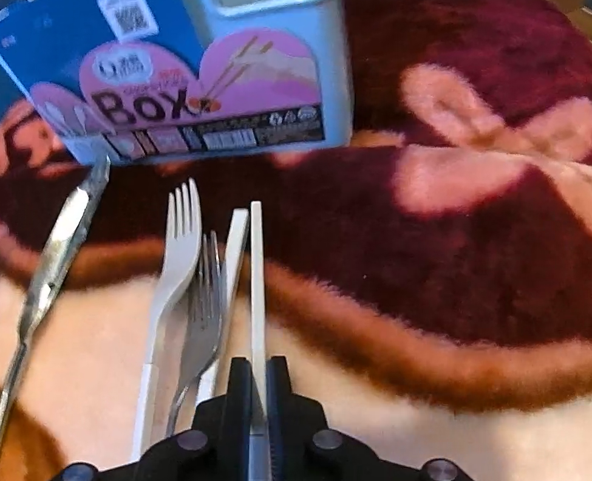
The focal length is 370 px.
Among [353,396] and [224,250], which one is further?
[224,250]

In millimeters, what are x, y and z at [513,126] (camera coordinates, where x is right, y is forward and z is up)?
(131, 188, 70)

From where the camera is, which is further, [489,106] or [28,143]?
[28,143]

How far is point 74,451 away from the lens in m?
0.118

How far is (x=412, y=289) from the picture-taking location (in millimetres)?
134

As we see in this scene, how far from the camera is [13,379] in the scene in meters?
0.137

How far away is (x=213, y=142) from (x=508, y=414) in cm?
17.8

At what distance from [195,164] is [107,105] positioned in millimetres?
57

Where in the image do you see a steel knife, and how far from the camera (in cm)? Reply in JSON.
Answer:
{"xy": [59, 252], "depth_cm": 16.8}

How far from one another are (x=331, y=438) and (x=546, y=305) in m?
0.104

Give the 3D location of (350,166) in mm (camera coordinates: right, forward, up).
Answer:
(26, 169, 34)

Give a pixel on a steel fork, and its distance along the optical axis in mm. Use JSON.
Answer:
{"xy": [206, 313], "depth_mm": 136}

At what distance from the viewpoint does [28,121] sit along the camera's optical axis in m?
0.280

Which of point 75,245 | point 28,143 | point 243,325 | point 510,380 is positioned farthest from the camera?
point 28,143

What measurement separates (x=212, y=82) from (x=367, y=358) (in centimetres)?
12.9

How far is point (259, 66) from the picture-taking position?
145mm

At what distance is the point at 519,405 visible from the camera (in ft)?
0.340

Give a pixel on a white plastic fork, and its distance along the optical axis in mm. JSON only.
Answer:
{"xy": [176, 252], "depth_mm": 154}

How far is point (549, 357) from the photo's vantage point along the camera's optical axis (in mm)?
110

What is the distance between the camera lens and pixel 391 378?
0.388 feet

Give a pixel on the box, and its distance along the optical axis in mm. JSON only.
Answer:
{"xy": [193, 82], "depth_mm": 150}

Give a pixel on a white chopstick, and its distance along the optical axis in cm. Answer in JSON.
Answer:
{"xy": [256, 277], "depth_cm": 14.1}
